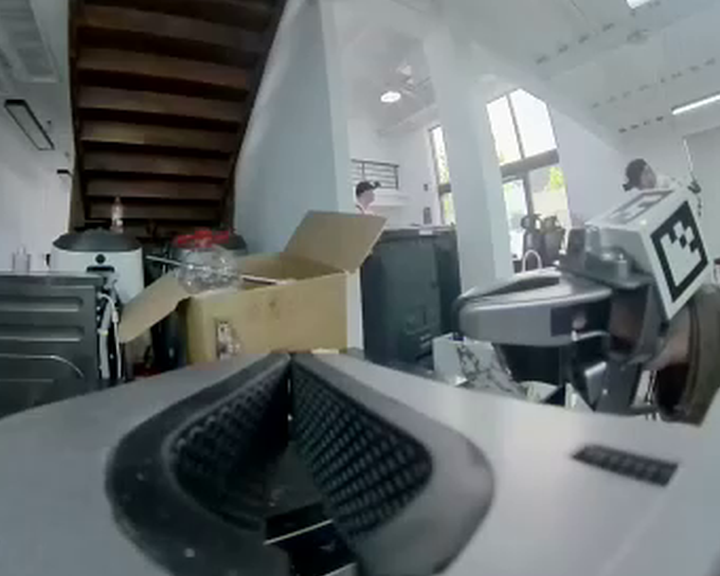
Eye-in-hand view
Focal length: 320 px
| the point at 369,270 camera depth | 167.6 cm |
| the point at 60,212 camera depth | 340.3 cm |
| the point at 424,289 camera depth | 188.1 cm |
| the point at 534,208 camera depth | 650.5 cm |
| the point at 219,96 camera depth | 183.4 cm |
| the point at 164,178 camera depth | 227.1 cm |
